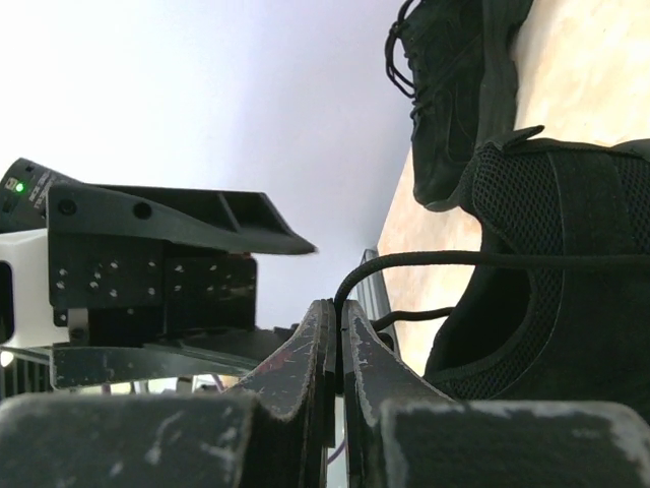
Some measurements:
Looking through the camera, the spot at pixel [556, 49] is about 33 cm away.
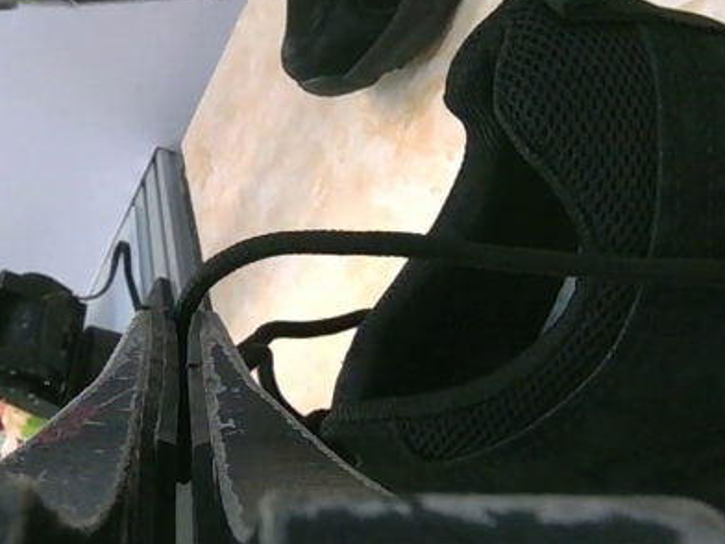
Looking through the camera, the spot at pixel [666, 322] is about 14 cm away.
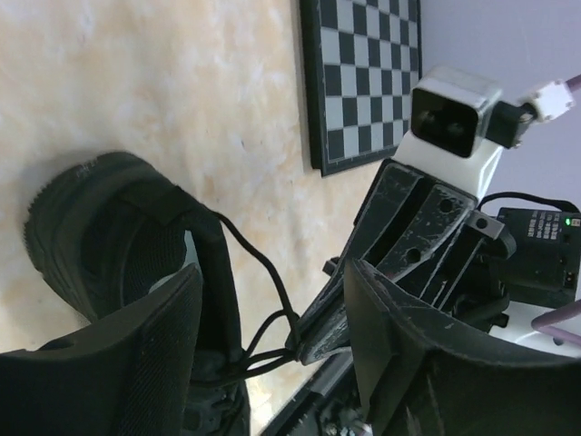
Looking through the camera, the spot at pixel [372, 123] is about 53 cm away.
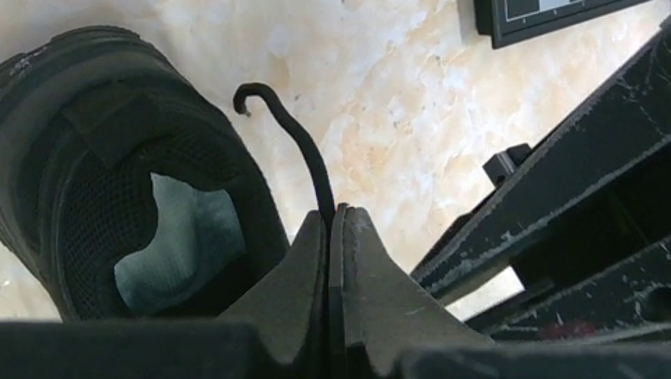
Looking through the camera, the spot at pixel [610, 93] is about 14 cm away.
